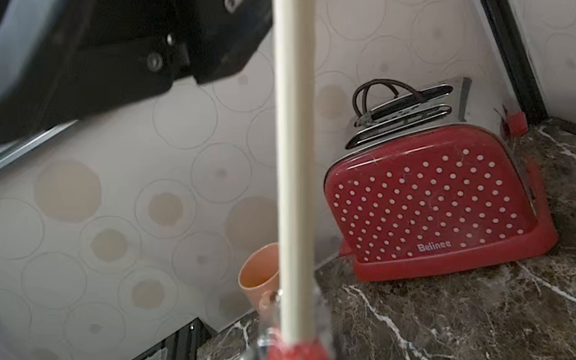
Range to the point at (36, 96)?
(a) 3.6 inches (b) 6.9 inches
-> (a)
Range to the point at (130, 162)?
(a) 28.2 inches (b) 18.0 inches
-> (a)
Range to the point at (228, 195)?
(a) 30.2 inches (b) 7.7 inches (c) 15.3 inches (d) 3.9 inches
-> (a)
Range to the point at (161, 77)?
(a) 3.8 inches (b) 6.0 inches
-> (b)
Range to the point at (31, 77)?
(a) 1.1 inches (b) 1.9 inches (c) 3.3 inches
-> (c)
Range to the point at (385, 276)?
(a) 52.4 inches (b) 110.6 inches (c) 24.8 inches
-> (c)
How far away does the point at (294, 263) sit from the point where this was shot?
(a) 4.5 inches (b) 1.3 inches (c) 2.0 inches (d) 3.0 inches
-> (d)
